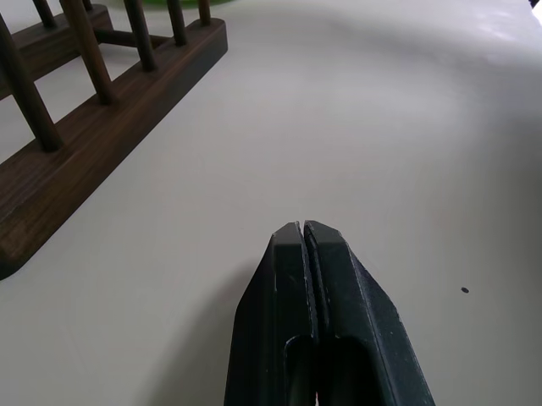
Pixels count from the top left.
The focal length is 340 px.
### Kindly provide the distance between the point at [170, 323] and the point at [96, 161]. (Unit: centimetres)
around 8.5cm

### Which one's nearer, the point at [201, 337] or the point at [85, 235]?
the point at [201, 337]

### I'd like to know the distance between the point at [85, 235] and the point at [343, 292]. (Unit: centimetres)
around 11.1cm

### What's the depth to the point at [93, 109]? (Unit: centimetres)
around 16.2cm

